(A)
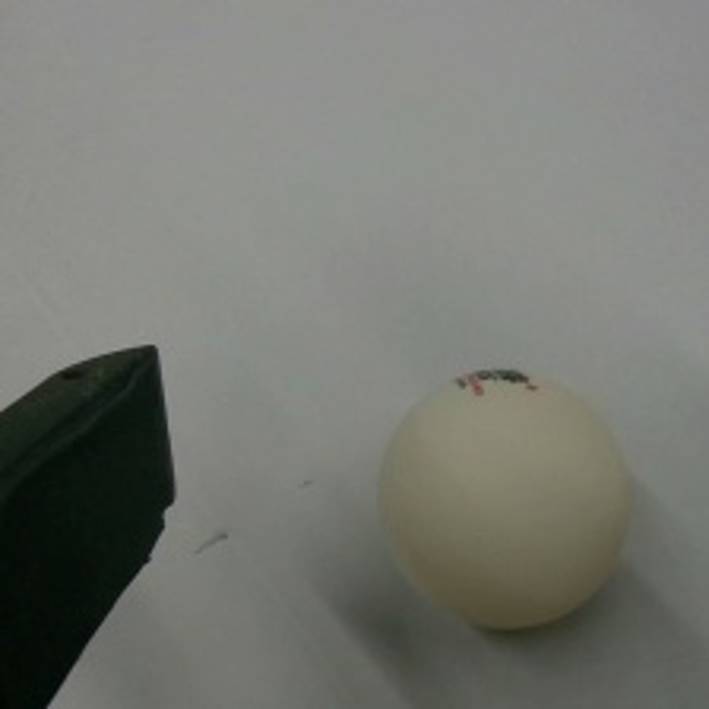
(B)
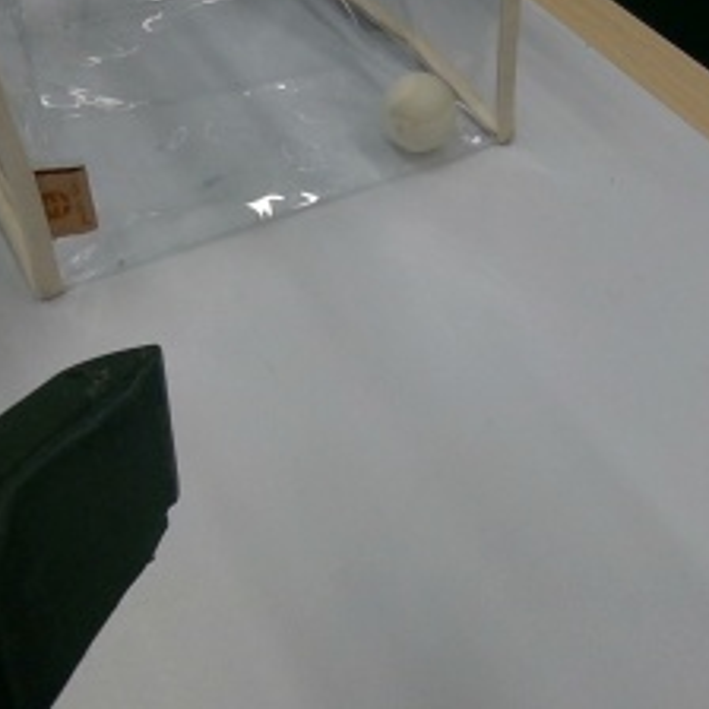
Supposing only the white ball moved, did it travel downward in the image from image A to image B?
no
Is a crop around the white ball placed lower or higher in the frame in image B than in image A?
higher
